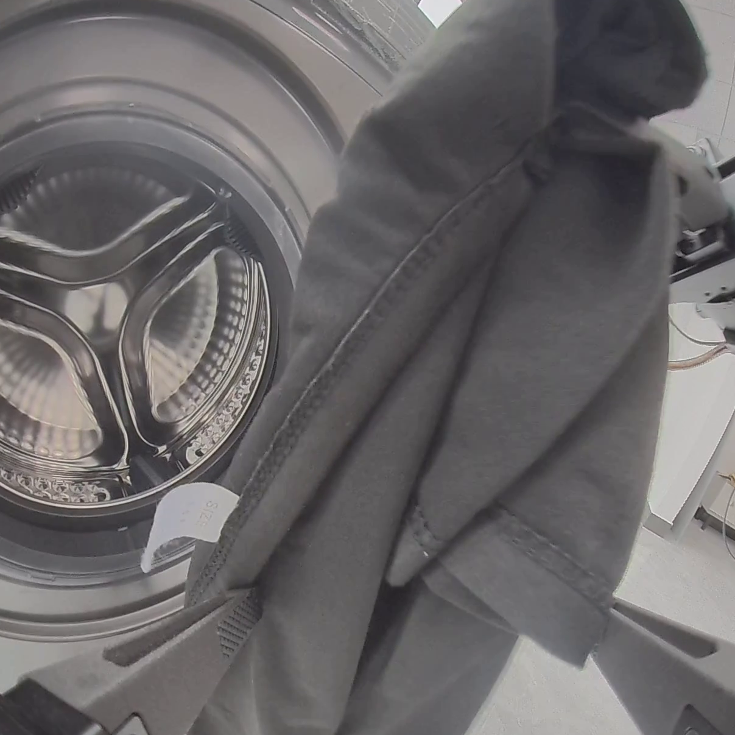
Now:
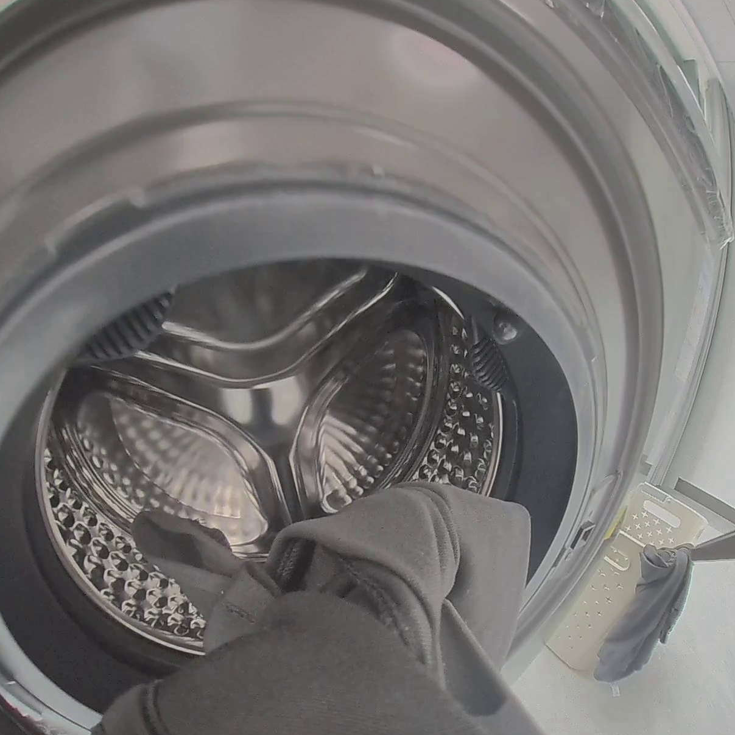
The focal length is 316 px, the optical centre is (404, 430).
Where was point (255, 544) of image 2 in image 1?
[94, 457]
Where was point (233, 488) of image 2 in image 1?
[71, 397]
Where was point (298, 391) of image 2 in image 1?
[126, 299]
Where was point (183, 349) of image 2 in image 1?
[32, 261]
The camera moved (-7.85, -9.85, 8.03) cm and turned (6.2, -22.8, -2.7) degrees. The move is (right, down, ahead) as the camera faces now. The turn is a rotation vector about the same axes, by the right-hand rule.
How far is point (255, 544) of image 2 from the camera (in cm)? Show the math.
In image 1: (94, 457)
Lens distortion: too large to triangulate
Depth ≈ 41.7 cm
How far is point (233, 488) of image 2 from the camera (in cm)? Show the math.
In image 1: (71, 397)
Lens distortion: too large to triangulate
Depth ≈ 37.5 cm
